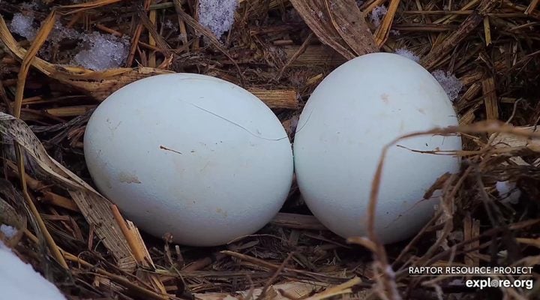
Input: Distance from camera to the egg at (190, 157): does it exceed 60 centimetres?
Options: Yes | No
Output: No
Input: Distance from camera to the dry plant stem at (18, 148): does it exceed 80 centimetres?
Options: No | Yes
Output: No
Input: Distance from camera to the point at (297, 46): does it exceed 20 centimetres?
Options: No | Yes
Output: Yes
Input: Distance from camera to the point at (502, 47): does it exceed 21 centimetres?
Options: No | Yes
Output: Yes
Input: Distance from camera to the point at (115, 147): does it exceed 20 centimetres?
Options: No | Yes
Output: Yes
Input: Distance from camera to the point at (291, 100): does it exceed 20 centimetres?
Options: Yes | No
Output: Yes
